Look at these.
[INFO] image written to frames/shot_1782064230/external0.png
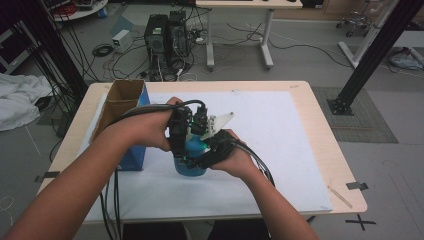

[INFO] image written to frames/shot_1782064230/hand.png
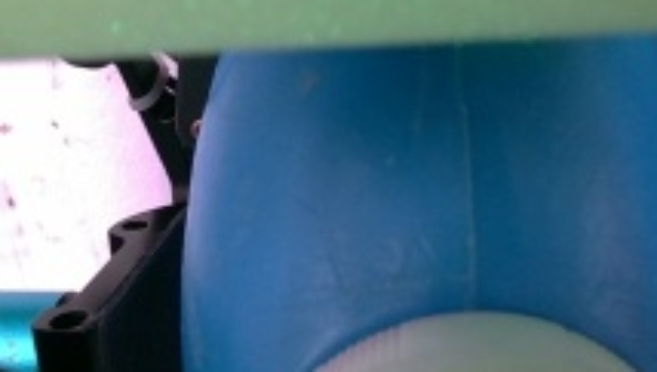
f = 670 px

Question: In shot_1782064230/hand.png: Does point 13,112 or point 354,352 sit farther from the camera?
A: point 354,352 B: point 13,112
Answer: B

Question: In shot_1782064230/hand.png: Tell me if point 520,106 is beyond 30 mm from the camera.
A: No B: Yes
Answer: B

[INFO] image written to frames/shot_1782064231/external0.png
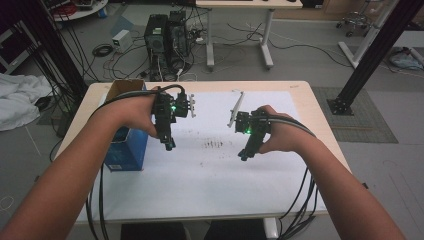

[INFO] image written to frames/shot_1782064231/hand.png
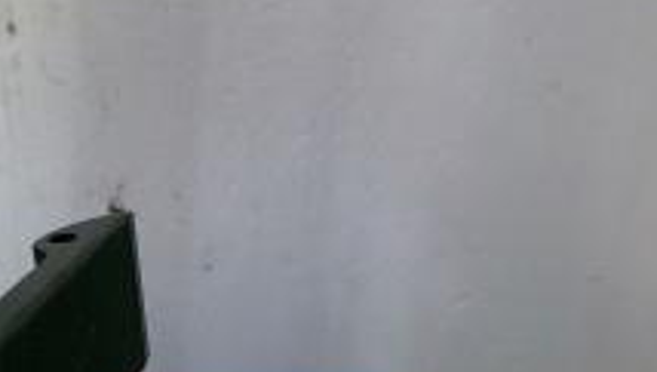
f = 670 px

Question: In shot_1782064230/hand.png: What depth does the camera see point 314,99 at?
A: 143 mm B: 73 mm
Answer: B

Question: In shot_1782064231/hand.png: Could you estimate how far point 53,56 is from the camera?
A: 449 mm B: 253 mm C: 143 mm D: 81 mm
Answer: B

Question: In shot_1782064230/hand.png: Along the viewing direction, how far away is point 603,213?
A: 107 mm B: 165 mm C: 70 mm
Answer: C

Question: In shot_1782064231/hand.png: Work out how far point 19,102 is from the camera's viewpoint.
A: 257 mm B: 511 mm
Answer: A

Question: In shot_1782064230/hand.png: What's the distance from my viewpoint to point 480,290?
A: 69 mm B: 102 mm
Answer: A

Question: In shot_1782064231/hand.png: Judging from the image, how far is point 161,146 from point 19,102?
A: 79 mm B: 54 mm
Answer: B

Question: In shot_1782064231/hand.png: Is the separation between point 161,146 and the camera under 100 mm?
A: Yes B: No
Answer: B

